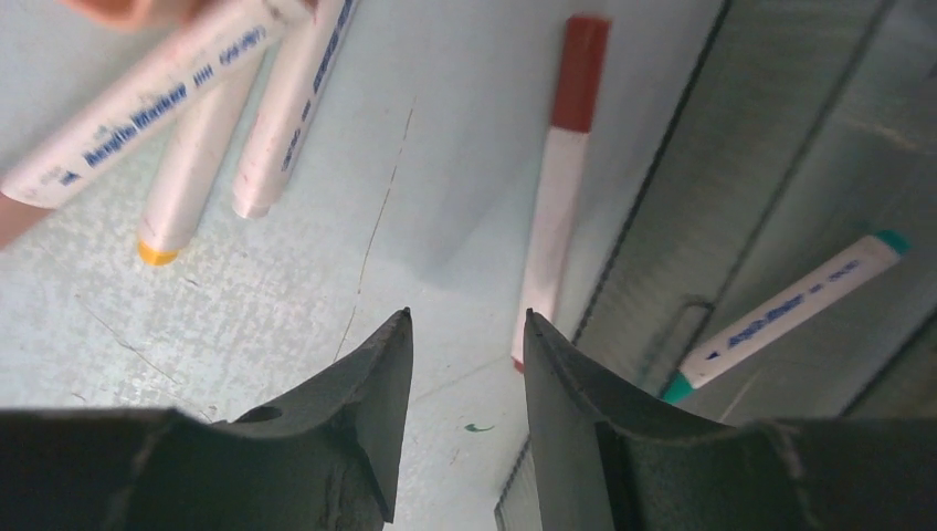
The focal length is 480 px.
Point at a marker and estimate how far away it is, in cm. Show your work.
Position in the image: (876, 251)
Edges: (771, 299), (791, 329)
Size in the image = sqrt((791 - 771)**2 + (329 - 299)**2) = 36 px
Actual size ~ 1.3 cm
Distance from the camera = focal length * actual size / size in the image = 480 * 1.3 / 36 = 17.3 cm
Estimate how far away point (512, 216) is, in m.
0.16
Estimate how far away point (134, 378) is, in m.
0.16
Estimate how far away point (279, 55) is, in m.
0.12
